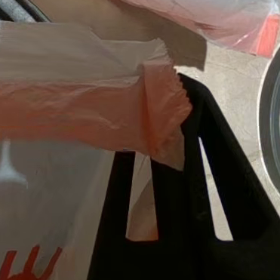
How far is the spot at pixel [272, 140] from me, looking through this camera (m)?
It's 0.466 m away.
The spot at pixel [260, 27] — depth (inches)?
10.8 in.
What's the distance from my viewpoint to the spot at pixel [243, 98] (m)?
Close to 0.463 m.
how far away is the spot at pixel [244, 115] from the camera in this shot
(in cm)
Depth: 46.4 cm.
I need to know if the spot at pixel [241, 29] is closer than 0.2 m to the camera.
No
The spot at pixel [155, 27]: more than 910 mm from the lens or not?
No
